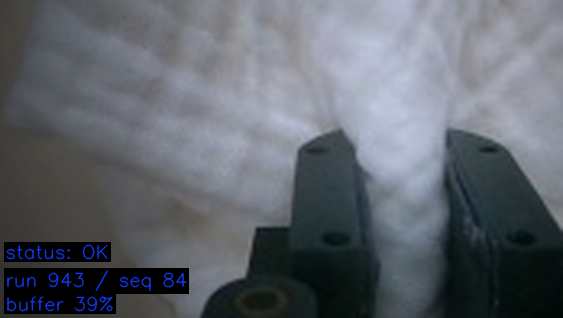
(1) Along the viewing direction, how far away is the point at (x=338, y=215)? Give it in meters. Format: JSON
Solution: {"result_m": 0.080}
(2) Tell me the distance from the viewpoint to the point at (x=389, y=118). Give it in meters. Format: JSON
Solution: {"result_m": 0.100}
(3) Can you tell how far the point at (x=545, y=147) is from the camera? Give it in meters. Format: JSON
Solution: {"result_m": 0.097}
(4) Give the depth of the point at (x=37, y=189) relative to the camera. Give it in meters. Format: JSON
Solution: {"result_m": 0.136}
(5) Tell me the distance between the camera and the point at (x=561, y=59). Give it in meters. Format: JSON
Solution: {"result_m": 0.105}
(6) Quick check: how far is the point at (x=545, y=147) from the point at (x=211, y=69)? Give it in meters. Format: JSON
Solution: {"result_m": 0.056}
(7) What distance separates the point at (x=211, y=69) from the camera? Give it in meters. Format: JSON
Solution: {"result_m": 0.121}
